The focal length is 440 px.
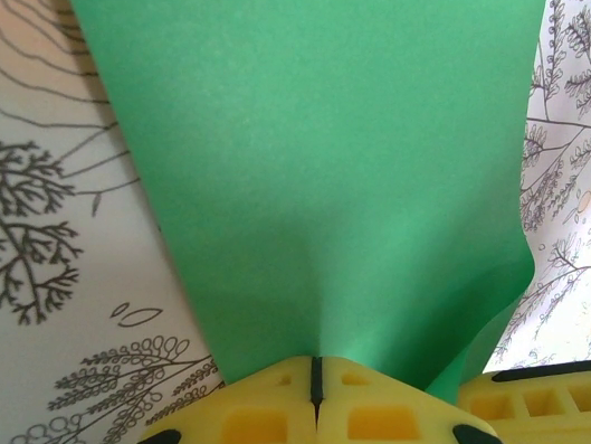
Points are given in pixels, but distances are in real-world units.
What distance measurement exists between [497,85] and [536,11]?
0.02 metres

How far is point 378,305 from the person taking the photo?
99mm

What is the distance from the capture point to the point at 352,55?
0.07 m

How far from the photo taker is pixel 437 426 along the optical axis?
62 millimetres

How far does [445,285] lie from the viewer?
11.6cm

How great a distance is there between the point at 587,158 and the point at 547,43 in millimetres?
60

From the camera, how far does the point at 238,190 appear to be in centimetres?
6.6

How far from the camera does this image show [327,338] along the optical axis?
0.305ft

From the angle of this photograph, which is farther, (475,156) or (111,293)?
(475,156)

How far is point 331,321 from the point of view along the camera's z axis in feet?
0.30

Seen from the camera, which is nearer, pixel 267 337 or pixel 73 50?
pixel 73 50

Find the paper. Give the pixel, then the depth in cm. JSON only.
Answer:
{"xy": [315, 151], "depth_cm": 7.2}

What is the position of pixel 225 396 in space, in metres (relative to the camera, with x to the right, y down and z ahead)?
(-0.012, 0.029, 0.074)

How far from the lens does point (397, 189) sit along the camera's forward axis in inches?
3.44

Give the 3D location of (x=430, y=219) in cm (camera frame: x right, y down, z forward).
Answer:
(3.1, -0.1, 9.9)

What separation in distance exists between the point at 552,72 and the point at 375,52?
6.6 centimetres

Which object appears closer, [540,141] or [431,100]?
[431,100]

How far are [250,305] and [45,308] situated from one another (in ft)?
0.10
